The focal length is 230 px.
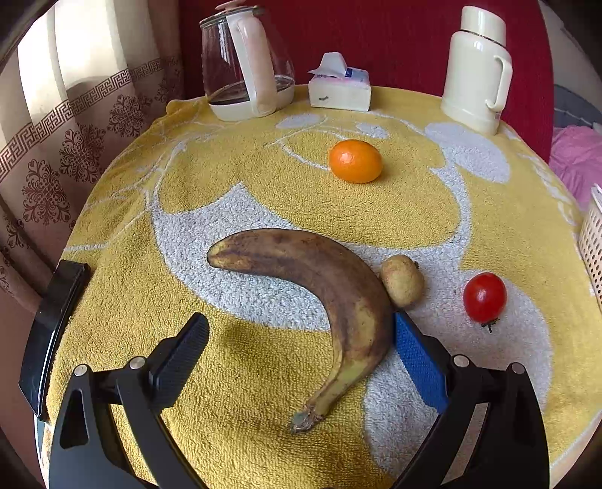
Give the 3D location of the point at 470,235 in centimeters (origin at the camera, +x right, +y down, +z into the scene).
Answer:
(13.4, -1.0, 14.5)

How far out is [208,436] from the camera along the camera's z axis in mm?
81

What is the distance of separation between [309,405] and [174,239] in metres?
0.15

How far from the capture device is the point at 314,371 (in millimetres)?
105

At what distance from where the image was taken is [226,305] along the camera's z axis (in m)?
0.13

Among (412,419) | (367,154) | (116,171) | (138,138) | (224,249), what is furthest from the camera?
(138,138)

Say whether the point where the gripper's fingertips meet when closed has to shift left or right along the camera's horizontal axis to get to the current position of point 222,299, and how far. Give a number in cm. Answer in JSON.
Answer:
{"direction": "left", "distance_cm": 4.6}

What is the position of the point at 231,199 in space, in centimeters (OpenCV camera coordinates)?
(-5.7, -4.2, 19.0)

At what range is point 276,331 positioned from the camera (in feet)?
0.39

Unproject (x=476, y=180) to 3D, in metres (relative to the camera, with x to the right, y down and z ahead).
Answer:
(0.189, -0.072, 0.185)

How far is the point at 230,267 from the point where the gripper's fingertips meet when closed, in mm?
47

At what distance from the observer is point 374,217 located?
16.4 cm

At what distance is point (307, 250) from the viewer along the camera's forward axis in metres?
0.12

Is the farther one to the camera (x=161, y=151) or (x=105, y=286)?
(x=161, y=151)

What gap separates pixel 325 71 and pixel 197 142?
0.23m

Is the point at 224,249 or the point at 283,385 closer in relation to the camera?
the point at 283,385

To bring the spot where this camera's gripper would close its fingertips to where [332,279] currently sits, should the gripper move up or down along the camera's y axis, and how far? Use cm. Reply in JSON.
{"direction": "up", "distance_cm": 1.9}

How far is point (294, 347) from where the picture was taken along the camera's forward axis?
0.11 metres

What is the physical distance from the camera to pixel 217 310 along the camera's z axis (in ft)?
0.42

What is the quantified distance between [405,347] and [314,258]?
62mm

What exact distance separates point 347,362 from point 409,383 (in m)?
0.04

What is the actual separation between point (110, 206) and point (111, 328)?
0.17 meters

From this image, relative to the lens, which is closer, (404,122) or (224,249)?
(224,249)

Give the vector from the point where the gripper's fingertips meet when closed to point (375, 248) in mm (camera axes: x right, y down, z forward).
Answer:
(51, -35, 17)

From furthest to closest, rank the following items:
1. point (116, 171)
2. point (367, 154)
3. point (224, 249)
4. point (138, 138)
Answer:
point (138, 138)
point (116, 171)
point (367, 154)
point (224, 249)

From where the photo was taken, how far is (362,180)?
0.18m

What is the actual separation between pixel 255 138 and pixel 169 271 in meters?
0.18
